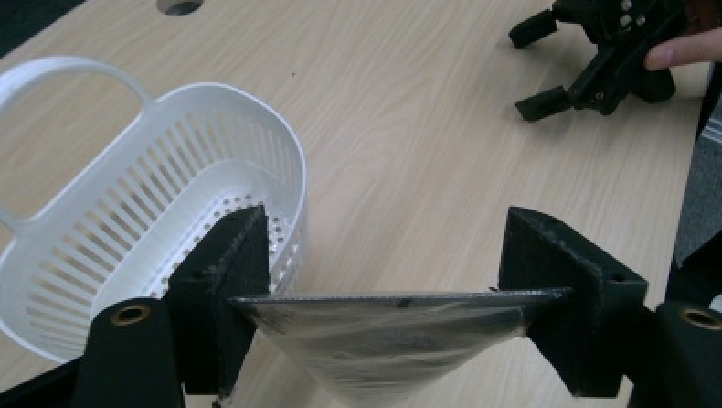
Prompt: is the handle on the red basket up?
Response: The basket is white, not red, and its handle is sticking up.

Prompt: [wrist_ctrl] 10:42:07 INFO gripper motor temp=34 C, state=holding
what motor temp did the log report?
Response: 34 C

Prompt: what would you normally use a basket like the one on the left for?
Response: It's normally used for holding or carrying small items.

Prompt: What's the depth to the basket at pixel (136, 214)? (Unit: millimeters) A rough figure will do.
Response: The camera is separated from the basket at pixel (136, 214) by 245 millimetres.

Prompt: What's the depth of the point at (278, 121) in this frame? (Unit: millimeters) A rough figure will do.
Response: In this image, the depth of the point at (278, 121) is roughly 224 millimetres.

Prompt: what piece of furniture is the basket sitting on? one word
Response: Table

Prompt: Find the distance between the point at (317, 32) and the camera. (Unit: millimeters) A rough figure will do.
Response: The estimated depth of the point at (317, 32) from the camera is 407 millimetres.

